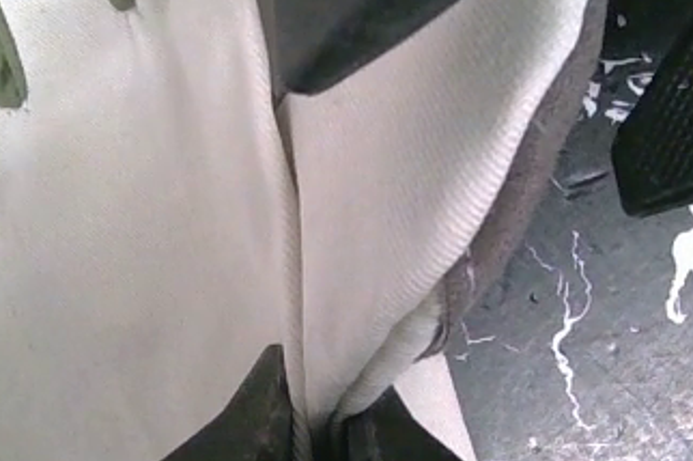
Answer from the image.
Question: left or right of the jaws: the fabric at column 91, row 255
Answer: Left!

Question: The fabric at column 91, row 255: how far in front of the fingers, along the direction the hand points? Round it.
Answer: Something like 0.04 m.

